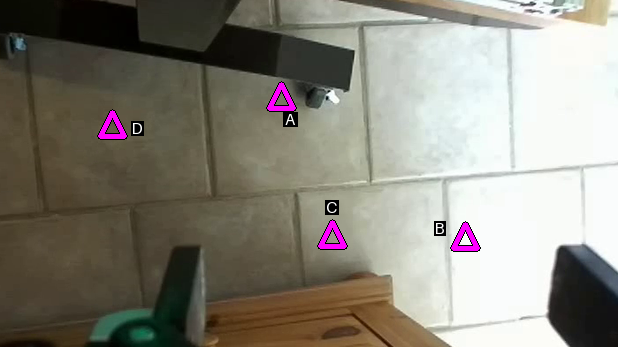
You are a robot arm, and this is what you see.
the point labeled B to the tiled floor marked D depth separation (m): 0.19
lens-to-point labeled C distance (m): 1.27
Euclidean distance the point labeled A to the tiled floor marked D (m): 0.31
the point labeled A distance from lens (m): 1.22
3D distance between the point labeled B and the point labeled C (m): 0.28
